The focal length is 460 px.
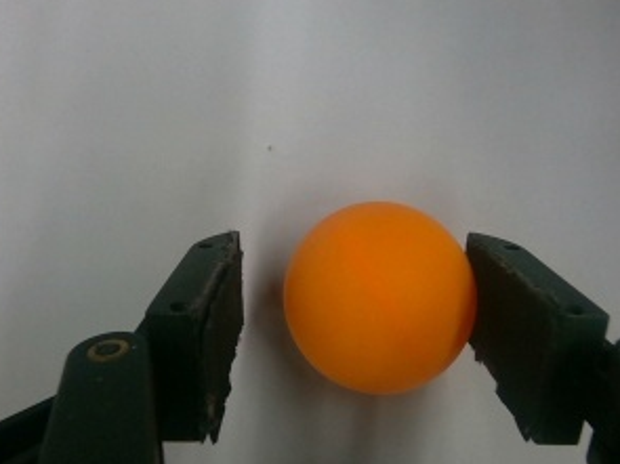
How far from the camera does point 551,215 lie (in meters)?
0.119

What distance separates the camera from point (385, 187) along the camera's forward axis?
12.1 cm

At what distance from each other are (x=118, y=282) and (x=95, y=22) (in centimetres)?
7.4

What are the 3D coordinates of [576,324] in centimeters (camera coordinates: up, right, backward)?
(-1.3, 3.8, -6.5)

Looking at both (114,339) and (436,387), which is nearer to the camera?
(114,339)

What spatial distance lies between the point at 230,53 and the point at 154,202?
0.152 feet

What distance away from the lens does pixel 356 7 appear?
128mm

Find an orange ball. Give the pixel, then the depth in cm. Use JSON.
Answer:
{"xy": [379, 297], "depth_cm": 8.7}

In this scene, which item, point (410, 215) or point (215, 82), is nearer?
point (410, 215)

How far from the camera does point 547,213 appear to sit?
4.69 inches

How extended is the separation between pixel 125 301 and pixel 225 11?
0.277 ft

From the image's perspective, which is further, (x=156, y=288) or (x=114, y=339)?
(x=156, y=288)

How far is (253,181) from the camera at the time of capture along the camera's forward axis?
121 millimetres

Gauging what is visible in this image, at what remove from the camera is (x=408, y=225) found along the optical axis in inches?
3.19

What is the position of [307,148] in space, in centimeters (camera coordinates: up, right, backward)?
(2.3, -0.1, -12.2)

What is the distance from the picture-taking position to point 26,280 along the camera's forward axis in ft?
0.387

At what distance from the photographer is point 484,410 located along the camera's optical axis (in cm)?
11.2

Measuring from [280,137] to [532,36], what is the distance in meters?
0.076
